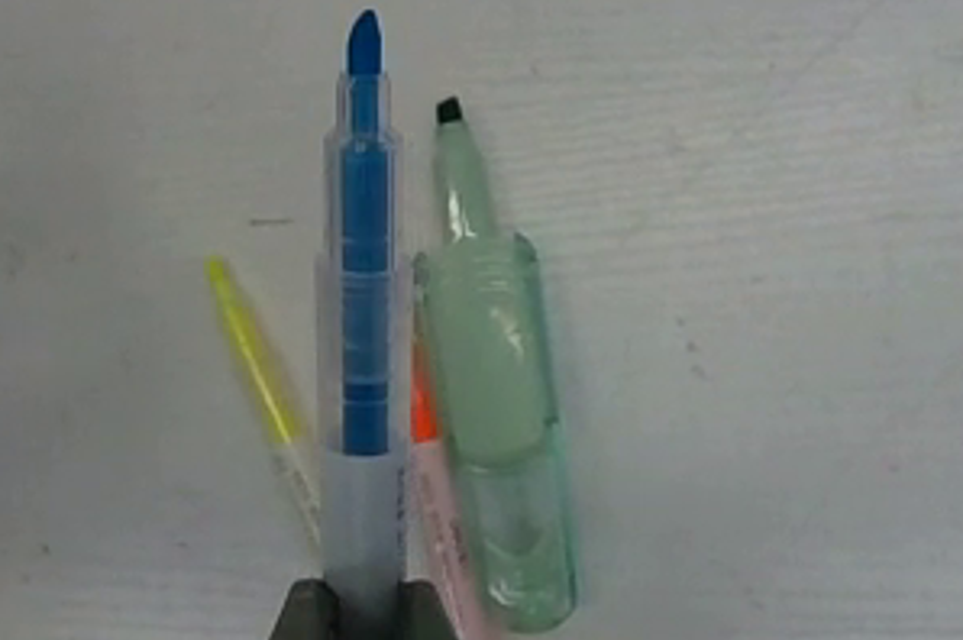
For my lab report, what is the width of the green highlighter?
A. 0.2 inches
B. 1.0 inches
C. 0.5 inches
B.
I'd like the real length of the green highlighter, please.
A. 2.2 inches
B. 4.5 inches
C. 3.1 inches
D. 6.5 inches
B.
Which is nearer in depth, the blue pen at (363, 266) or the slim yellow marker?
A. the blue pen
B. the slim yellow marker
A.
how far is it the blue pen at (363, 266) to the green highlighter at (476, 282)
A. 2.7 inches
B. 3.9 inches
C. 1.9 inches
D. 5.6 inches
D.
